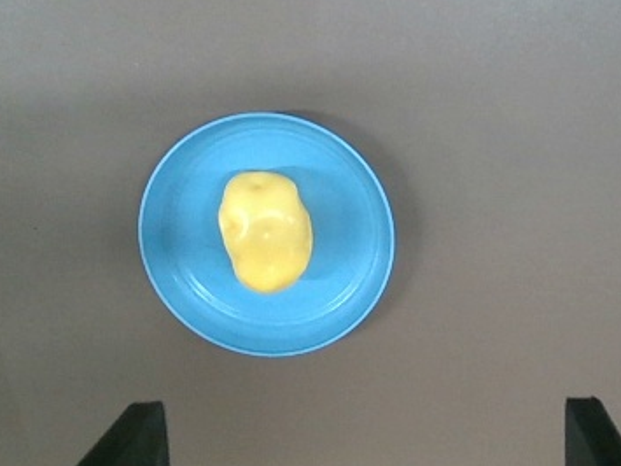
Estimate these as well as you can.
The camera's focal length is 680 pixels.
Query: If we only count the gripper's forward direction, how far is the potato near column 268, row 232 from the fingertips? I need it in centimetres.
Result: about 32.8 centimetres
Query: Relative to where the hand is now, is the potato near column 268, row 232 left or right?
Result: left
